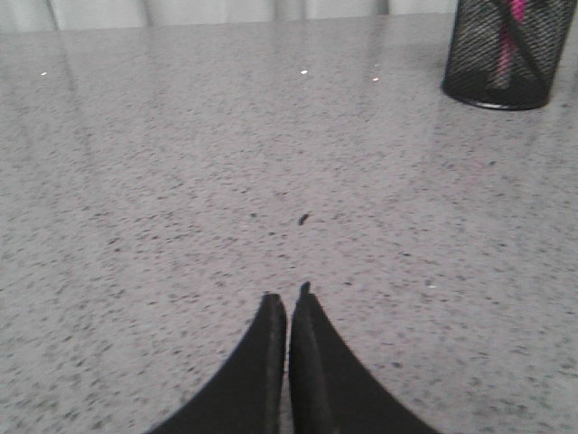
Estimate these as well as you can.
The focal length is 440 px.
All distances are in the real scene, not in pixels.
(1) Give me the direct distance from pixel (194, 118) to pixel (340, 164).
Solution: About 12.1 cm.
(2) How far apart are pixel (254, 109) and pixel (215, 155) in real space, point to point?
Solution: About 7.3 cm.
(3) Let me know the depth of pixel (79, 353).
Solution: About 16.1 cm.
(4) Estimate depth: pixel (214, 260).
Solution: About 20.0 cm.
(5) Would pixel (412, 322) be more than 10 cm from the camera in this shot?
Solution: Yep.
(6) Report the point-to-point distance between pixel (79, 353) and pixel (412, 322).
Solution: About 12.3 cm.
